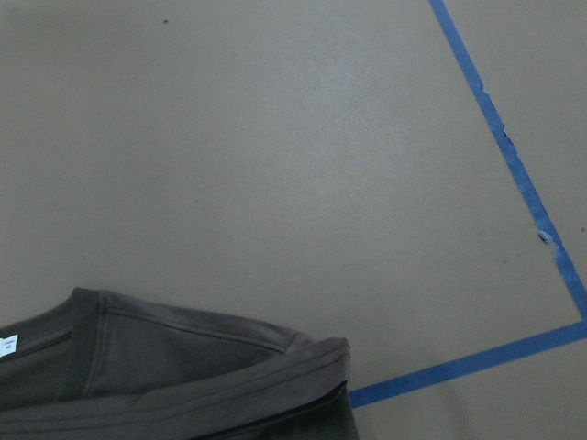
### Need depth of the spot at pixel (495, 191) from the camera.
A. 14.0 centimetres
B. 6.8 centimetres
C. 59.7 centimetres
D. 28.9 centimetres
D. 28.9 centimetres

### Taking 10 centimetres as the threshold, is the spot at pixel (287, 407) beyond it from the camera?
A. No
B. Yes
B. Yes

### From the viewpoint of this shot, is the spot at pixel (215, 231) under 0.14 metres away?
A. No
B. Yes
A. No

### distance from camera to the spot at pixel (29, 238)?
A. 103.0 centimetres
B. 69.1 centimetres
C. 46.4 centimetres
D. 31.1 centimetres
D. 31.1 centimetres

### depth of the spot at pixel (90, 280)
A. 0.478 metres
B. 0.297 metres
B. 0.297 metres

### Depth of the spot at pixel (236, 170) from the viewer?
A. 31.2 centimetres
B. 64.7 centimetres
A. 31.2 centimetres

